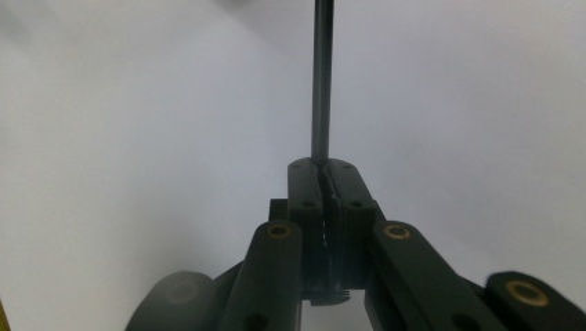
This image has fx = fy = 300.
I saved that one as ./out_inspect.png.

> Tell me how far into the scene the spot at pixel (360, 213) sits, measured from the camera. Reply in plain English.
About 7.7 cm.
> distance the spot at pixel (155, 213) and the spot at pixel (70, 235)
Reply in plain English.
About 6.6 cm.
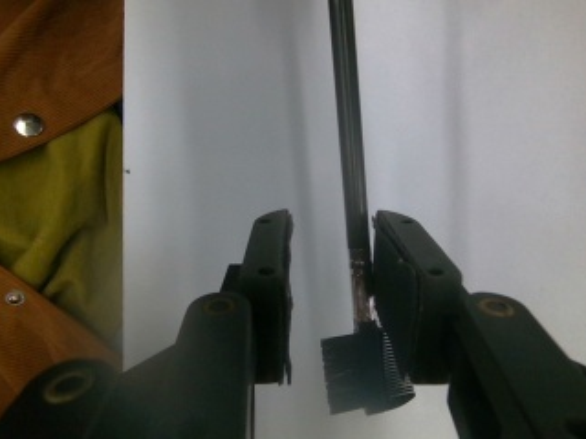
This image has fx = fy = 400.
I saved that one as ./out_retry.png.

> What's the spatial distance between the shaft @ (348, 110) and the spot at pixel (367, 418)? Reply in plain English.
The distance is about 13.6 cm.
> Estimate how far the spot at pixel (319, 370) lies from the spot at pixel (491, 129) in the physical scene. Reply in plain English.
approx 12.4 cm
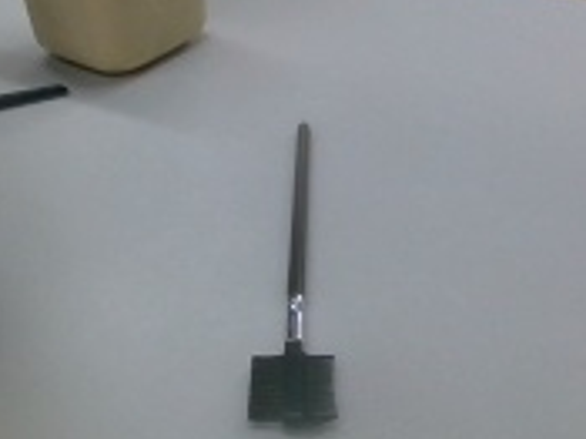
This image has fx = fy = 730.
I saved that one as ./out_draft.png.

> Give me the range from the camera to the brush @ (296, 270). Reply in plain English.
It's 25.9 cm away.
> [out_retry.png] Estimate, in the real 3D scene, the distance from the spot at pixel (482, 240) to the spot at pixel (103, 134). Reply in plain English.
Roughly 22.4 cm.
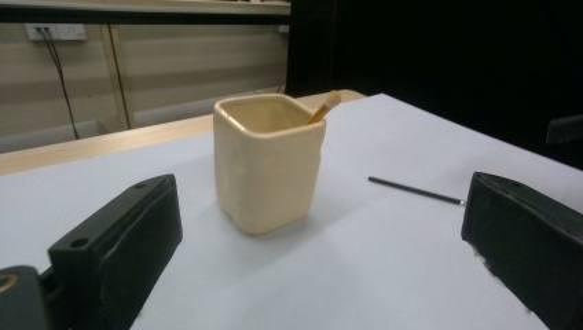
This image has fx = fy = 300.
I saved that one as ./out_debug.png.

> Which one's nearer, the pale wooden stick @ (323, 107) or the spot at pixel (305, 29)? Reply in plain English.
The pale wooden stick @ (323, 107) is in front.
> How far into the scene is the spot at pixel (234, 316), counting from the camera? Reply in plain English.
The spot at pixel (234, 316) sits about 21.6 cm away.
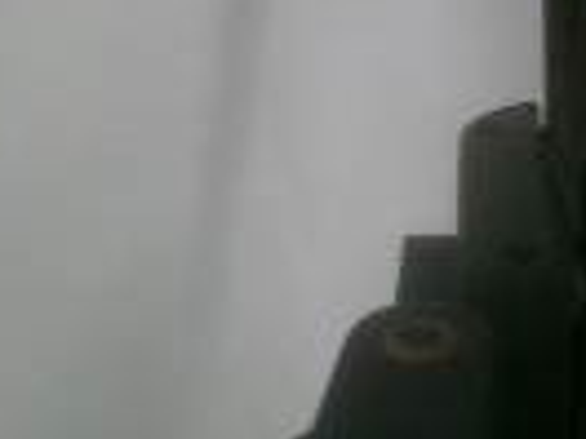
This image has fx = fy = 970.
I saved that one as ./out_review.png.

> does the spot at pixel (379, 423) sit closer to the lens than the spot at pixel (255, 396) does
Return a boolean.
true
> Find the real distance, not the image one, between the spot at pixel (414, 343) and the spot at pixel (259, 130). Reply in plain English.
They're about 10.3 cm apart.
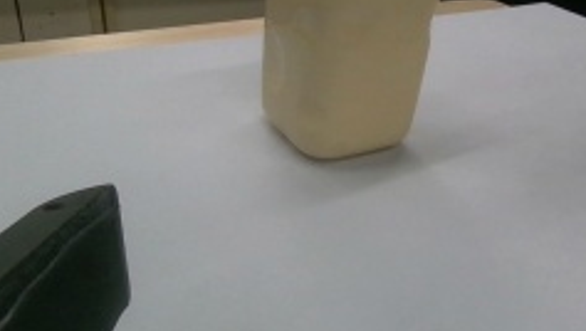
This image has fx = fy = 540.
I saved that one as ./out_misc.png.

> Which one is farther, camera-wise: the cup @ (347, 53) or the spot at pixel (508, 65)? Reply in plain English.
The spot at pixel (508, 65), by depth.
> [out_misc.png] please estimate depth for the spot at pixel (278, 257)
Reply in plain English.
Looks like 25.7 cm.
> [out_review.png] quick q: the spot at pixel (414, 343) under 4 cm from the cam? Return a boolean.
false
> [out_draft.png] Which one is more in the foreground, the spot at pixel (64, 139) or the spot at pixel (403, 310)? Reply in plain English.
The spot at pixel (403, 310) is closer to the camera.
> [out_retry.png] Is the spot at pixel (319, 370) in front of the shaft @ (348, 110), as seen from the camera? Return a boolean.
false
